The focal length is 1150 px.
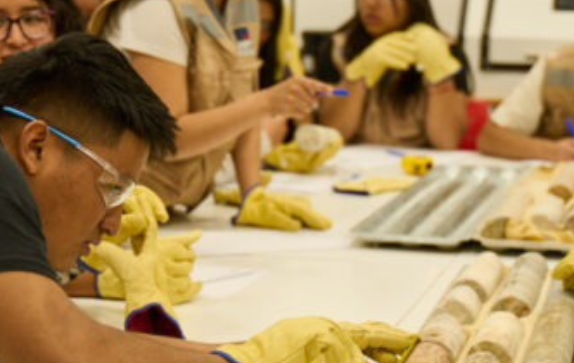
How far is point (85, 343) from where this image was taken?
139 centimetres

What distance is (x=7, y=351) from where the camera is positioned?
1.35 metres

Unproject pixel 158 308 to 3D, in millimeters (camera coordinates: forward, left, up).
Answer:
(1974, 219, -217)

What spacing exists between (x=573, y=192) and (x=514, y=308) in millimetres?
1278

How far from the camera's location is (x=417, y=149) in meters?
4.65

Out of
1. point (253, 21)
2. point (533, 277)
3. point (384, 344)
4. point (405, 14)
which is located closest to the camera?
point (384, 344)

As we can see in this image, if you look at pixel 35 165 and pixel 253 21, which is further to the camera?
pixel 253 21

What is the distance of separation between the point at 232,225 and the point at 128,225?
0.84m

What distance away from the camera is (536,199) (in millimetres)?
3212

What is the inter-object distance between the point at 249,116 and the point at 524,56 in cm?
256

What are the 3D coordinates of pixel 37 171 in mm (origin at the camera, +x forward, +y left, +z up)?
(1642, 347, 12)

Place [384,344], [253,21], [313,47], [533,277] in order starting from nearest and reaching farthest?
1. [384,344]
2. [533,277]
3. [253,21]
4. [313,47]

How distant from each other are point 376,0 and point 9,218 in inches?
132

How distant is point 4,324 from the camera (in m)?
1.33

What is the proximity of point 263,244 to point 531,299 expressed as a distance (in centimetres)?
95

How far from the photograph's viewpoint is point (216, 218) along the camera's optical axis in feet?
11.3

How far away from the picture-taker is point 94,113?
1.66 meters

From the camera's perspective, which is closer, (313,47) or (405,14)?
(405,14)

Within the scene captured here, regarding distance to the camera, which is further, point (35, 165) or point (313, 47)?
point (313, 47)

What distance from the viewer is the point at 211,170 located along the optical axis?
11.2 feet

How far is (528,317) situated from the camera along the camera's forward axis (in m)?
2.19

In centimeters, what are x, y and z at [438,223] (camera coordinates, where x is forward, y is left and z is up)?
(310, -41, -11)

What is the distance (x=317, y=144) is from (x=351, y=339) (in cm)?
227
